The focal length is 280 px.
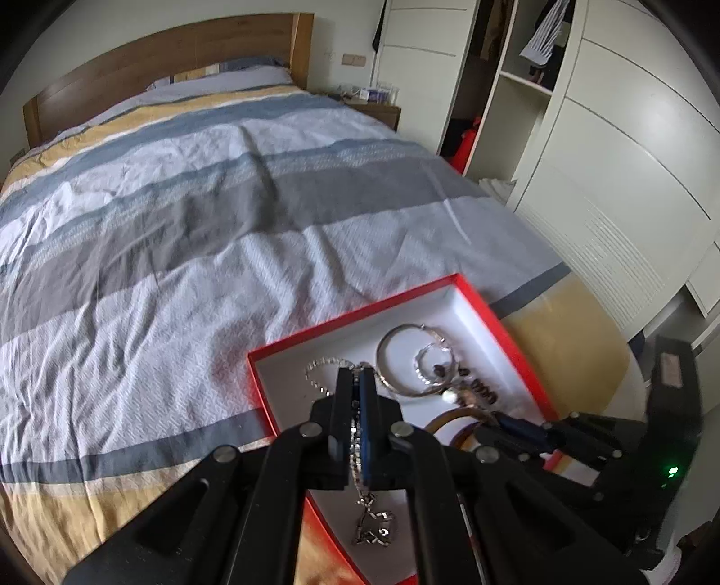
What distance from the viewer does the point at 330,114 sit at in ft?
2.199

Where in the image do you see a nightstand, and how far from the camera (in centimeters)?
(373, 108), 130.5 centimeters

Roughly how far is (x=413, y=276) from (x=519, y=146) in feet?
5.018

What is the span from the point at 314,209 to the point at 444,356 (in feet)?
0.788

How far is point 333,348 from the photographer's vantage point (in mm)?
231

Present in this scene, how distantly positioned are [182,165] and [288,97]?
661 mm

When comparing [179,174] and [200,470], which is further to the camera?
[179,174]

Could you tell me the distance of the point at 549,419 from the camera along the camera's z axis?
7.40 inches

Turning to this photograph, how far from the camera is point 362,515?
0.157m

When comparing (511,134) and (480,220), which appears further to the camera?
(511,134)

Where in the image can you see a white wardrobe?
(607,180)

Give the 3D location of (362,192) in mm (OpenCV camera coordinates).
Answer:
(8, -163, 386)

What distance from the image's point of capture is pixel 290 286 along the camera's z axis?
0.257 m

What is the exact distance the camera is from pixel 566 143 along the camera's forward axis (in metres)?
0.661

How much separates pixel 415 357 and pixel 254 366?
135mm

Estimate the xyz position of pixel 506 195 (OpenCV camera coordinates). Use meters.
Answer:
(0.743, -0.533, 1.157)

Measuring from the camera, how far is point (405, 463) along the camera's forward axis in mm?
68

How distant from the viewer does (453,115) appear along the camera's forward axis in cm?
114.7

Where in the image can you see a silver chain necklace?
(355, 454)

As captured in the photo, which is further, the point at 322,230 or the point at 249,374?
the point at 322,230
